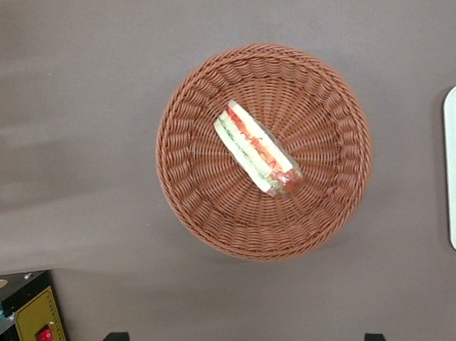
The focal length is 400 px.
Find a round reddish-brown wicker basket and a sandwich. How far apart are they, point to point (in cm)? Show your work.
Round reddish-brown wicker basket: at (182, 182), depth ≈ 56.5 cm
Sandwich: at (256, 149), depth ≈ 49.0 cm
Offset in the image plane ≈ 11.5 cm
Depth offset = 56.5 - 49.0 = 7.5 cm
Straight-line distance = √(offset in the image plane² + depth offset²) = √(11.5² + 7.5²) = 13.7 cm
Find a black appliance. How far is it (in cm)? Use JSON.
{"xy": [12, 330], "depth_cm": 51.9}
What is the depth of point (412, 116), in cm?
58.2
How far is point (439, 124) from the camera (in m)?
0.585
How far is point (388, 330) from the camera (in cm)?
66.2
